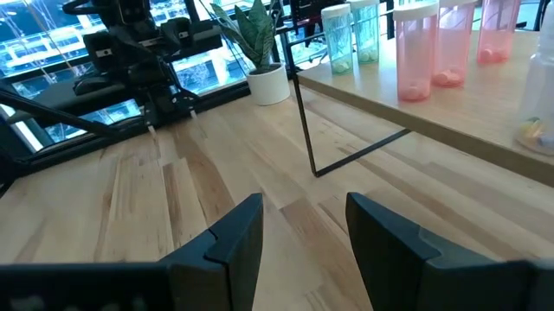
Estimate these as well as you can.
Distance and direction, both horizontal and vertical, from the gripper's aim to the white cap at (414,14)?
(a) 70 mm to the right, 77 mm down
(b) 70 mm to the left, 77 mm up
(c) 70 mm to the left, 77 mm down
(d) 70 mm to the right, 77 mm up
Answer:
(d) 70 mm to the right, 77 mm up
Distance and direction, both horizontal and vertical, from the gripper's aim to the pink medicine bottle at (497,47)?
(a) 160 mm to the right, 59 mm down
(b) 160 mm to the left, 59 mm down
(c) 160 mm to the left, 59 mm up
(d) 160 mm to the right, 59 mm up
Answer:
(d) 160 mm to the right, 59 mm up
Along the approach direction, how far is the pink medicine bottle at (497,47) past the fingertips?
(a) 72 mm
(b) 143 mm
(c) 102 mm
Answer:
(b) 143 mm
